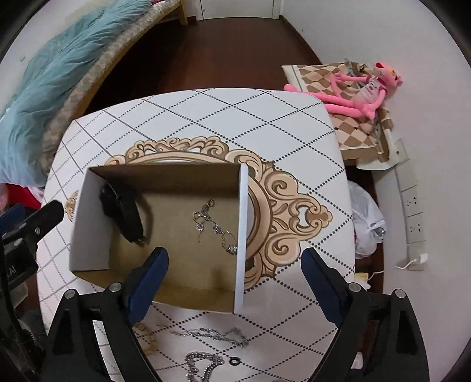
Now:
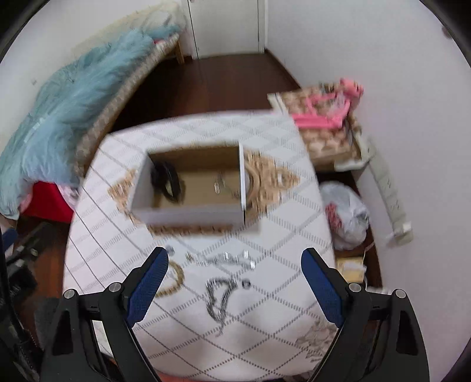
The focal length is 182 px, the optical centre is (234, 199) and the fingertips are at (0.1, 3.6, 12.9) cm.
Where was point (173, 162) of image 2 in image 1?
[135, 180]
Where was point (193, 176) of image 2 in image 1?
[166, 200]
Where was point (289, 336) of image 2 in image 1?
out of view
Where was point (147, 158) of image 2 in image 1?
[90, 177]
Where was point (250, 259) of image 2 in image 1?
[243, 336]
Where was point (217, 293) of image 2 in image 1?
[199, 364]
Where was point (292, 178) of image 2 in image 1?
[320, 214]
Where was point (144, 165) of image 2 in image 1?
[84, 189]
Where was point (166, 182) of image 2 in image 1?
[121, 213]
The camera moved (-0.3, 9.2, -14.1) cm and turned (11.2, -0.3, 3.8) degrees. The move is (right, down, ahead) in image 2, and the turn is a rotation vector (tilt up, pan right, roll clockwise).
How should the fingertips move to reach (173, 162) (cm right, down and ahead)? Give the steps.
Match in image 1: (135, 180)
Lens distortion: large, but it mostly cancels out here
Corrected for the turn = (135, 180) rotated by (-11.2, 0.3, -3.8) degrees = (136, 222)
Parallax in y = 222 - 162 = 60 px
Pixels from centre = 222 - 199 = 23 px
Depth = (focal length · move down - pixels from centre · move ahead) / parallax = (182 · 9.2 - 23 · (-14.1)) / 60 = (1674.4 - (-324.3)) / 60 = 1998.7 / 60 = 33.3 cm
Right of the camera ≈ -11.8 cm
Down from the camera ≈ -7.2 cm
From the fingertips = (right, down, depth) - fingertips = (-11.8, -7.2, 33.3) - (0.1, 3.6, 12.9) = (-11.9, -10.8, 20.4) cm
Between the fingers? no
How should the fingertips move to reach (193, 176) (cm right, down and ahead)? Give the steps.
Match in image 1: (166, 200)
Lens distortion: small
Corrected for the turn = (166, 200) rotated by (-11.2, 0.3, -3.8) degrees = (167, 241)
Parallax in y = 241 - 176 = 65 px
Pixels from centre = 241 - 199 = 42 px
Depth = (focal length · move down - pixels from centre · move ahead) / parallax = (182 · 9.2 - 42 · (-14.1)) / 65 = (1674.4 - (-592.2)) / 65 = 2266.6 / 65 = 34.9 cm
Right of the camera ≈ -8.0 cm
Down from the camera ≈ -4.5 cm
From the fingertips = (right, down, depth) - fingertips = (-8.0, -4.5, 34.9) - (0.1, 3.6, 12.9) = (-8.1, -8.1, 22.0) cm
Between the fingers? no
